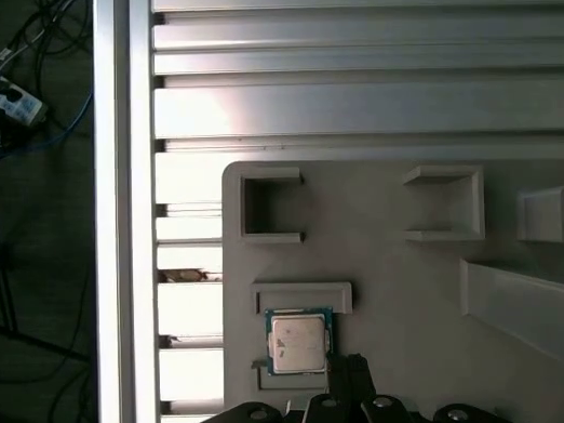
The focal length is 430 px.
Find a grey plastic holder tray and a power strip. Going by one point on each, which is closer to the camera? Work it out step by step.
Grey plastic holder tray: at (354, 213), depth: about 25.4 cm
Power strip: at (28, 110), depth: about 109.2 cm
Compare the depths: 25.4 < 109.2
Answer: grey plastic holder tray
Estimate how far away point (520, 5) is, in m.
0.265
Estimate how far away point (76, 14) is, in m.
1.122
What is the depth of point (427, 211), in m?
0.254
